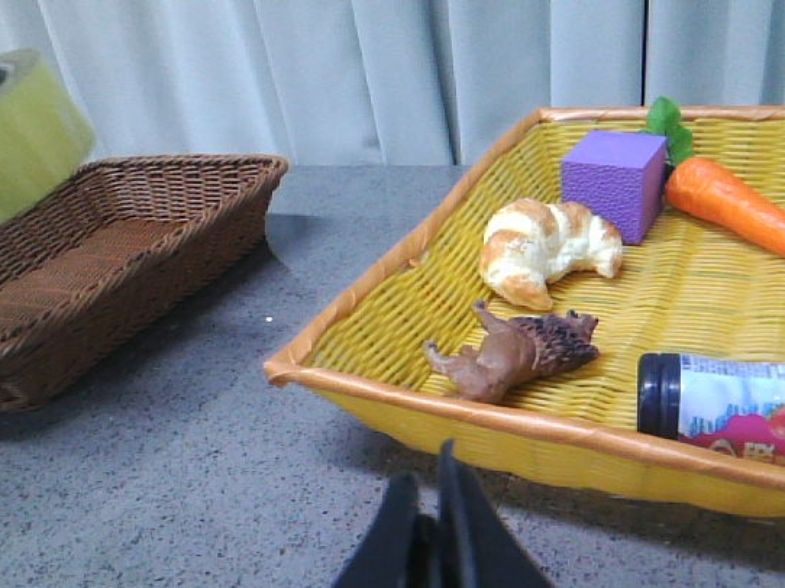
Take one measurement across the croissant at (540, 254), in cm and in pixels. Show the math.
True size ≈ 9.5 cm
Edge pixels: (482, 249), (620, 263)
Size in the image = sqrt((620 - 482)^2 + (263 - 249)^2) = 139 px
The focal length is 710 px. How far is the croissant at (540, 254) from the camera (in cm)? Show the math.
Depth = focal length * true size / size in the image = 710 * 9.5 / 139 = 48.5 cm
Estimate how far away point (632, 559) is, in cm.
30.4
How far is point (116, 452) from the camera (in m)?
0.409
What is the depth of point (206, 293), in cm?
57.2
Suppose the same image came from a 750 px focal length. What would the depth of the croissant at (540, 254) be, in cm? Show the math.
Depth = focal length * true size / size in the image = 750 * 9.5 / 139 = 51.3 cm
